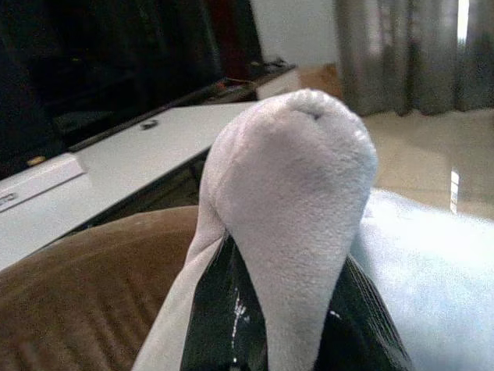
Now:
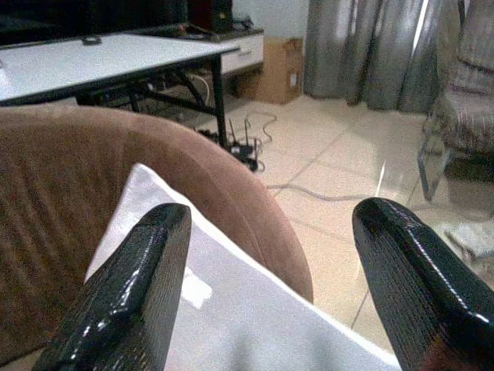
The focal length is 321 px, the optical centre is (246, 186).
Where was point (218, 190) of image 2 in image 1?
hidden
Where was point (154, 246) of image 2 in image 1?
on the gripper
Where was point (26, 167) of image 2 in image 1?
[133, 284]
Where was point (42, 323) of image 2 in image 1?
out of view
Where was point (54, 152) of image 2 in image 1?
[154, 265]
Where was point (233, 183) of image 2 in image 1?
hidden
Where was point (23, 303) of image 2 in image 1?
out of view
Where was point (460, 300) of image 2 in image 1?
on the gripper
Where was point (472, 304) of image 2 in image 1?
on the gripper
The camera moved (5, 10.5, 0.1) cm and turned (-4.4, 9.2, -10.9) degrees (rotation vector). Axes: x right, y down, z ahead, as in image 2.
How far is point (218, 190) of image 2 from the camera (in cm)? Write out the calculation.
Same point in image 1: hidden, so can't triangulate
Depth by eye ≈ 47.0 cm
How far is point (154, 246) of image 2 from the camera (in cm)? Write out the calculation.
Same point in image 1: it moves with the camera, so can't triangulate
Depth by eye ≈ 6.9 cm
